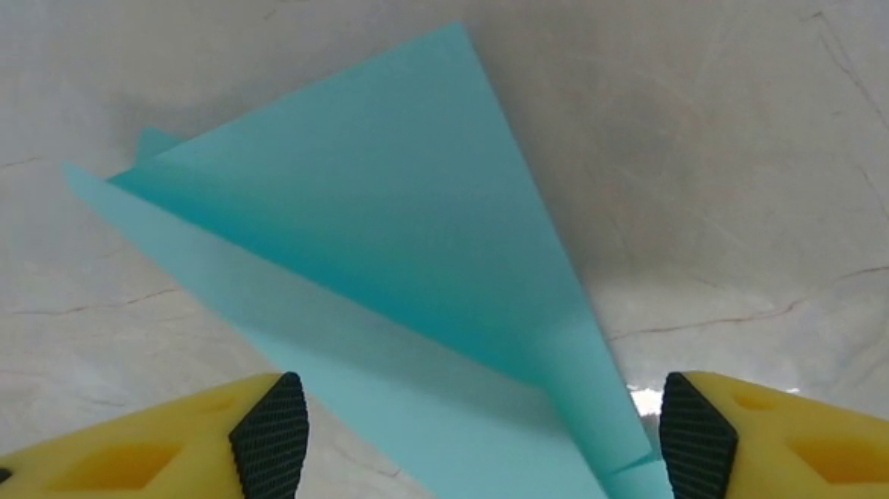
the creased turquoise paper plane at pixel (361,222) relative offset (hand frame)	Left by 0.025m, then up by 0.009m, then forward by 0.041m.
